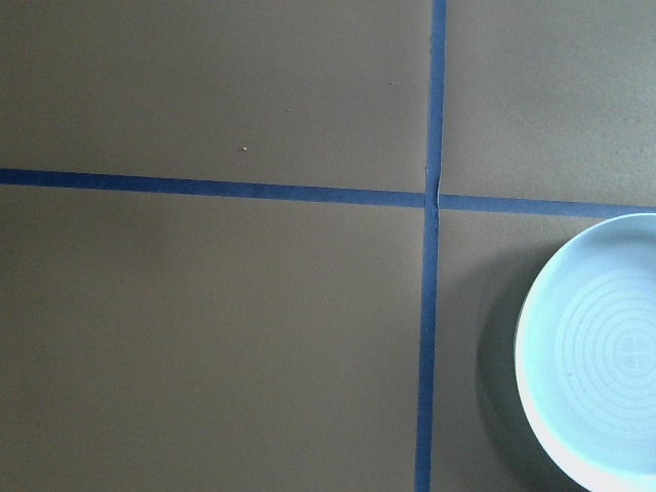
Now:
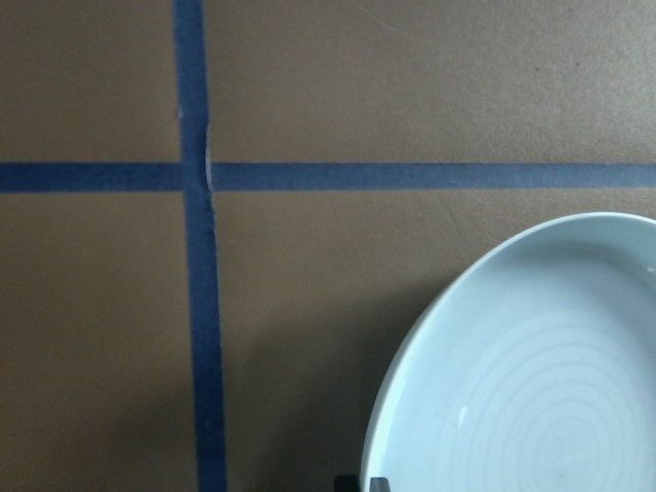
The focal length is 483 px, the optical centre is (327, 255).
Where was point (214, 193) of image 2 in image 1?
[440, 209]
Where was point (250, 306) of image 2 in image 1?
[453, 268]
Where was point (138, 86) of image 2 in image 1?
[407, 155]
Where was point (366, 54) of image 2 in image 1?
[521, 143]
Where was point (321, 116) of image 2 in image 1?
[496, 173]
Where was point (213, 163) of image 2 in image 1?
[441, 194]
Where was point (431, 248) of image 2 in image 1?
[551, 247]
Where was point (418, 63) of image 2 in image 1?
[549, 147]
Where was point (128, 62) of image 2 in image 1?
[404, 143]
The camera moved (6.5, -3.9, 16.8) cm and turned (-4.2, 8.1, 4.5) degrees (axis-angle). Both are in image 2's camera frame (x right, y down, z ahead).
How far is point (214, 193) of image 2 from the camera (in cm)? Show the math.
Match in image 1: (440, 209)
Lens distortion: small
With the camera's turn undone = (440, 209) rotated by (4.2, -8.1, -4.5) degrees = (365, 168)
Shift in x = 365 - 214 = 151 px
Pixels from centre = 365 - 327 = 38 px
Depth = (focal length * move right - pixels from centre * move ahead) / shift = (483 * 6.5 - 38 * 16.8) / 151 = (3139.5 - 638.4) / 151 = 2501.1 / 151 = 16.6 cm
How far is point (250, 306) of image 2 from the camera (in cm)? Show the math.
Match in image 1: (453, 268)
Lens distortion: small
With the camera's turn undone = (453, 268) rotated by (4.2, -8.1, -4.5) degrees = (382, 226)
Shift in x = 382 - 250 = 132 px
Pixels from centre = 382 - 327 = 55 px
Depth = (focal length * move right - pixels from centre * move ahead) / shift = (483 * 6.5 - 55 * 16.8) / 132 = (3139.5 - 924) / 132 = 2215.5 / 132 = 16.8 cm
